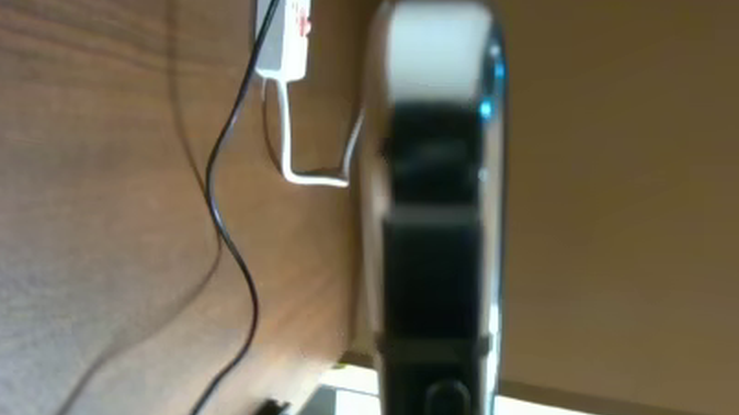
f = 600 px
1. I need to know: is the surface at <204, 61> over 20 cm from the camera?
yes
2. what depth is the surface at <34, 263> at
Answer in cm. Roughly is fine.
31 cm
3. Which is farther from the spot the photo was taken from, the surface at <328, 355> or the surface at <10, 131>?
the surface at <328, 355>
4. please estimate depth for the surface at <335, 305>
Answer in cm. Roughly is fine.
83 cm
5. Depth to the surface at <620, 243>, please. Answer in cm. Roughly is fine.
81 cm
